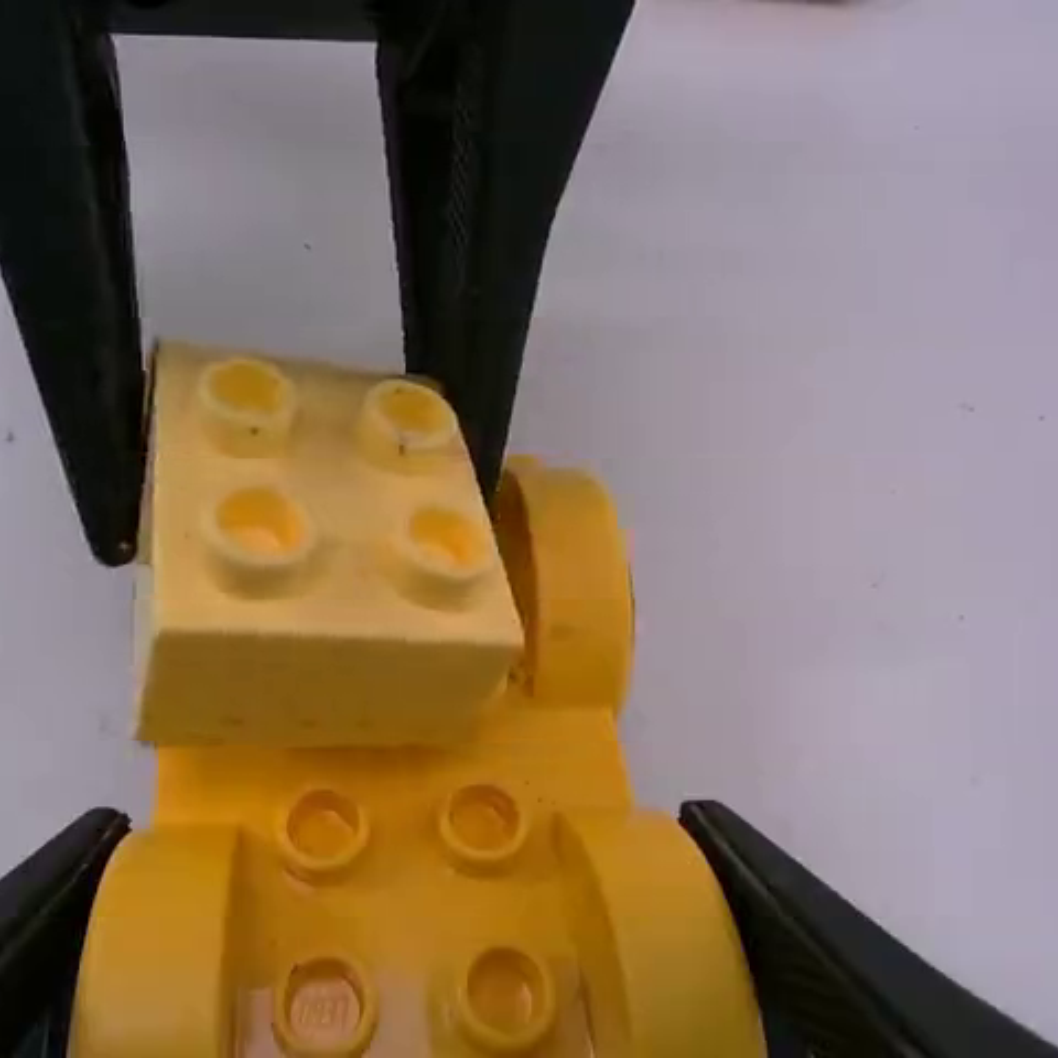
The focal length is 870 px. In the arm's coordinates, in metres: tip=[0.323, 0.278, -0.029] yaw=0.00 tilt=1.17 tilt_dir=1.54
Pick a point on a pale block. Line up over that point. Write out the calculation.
Pale block: at (327, 552)
Spot straight below the gripper: (414, 856)
Error right in the image ≈ -0.011 m
Error up in the image ≈ 0.014 m
Image right, in the arm's axes = (cos(yaw), sin(yaw)) = (cos(0.00), sin(0.00)) = (1.000, 0.000)
Image up, in the arm's axes = (-sin(yaw), cos(yaw)) = (0.000, 1.000)
Move = error right · image right + error up · image up = -0.011 · (1.000, 0.000) + 0.014 · (0.000, 1.000) = (-0.011, 0.014) m
New position = tip + move = (0.323, 0.278) + (-0.011, 0.014) = (0.312, 0.292) m
Distance to move = √((-0.011)² + 0.014²) = 0.018 m
Lined up to begin with (within 0.02 m)? 0.018 < 0.02, so yes
